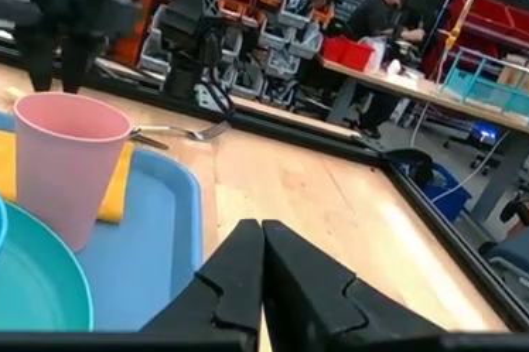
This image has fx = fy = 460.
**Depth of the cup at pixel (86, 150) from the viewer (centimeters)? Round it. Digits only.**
30

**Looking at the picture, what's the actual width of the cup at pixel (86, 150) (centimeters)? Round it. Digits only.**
7

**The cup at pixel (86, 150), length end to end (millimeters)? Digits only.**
96

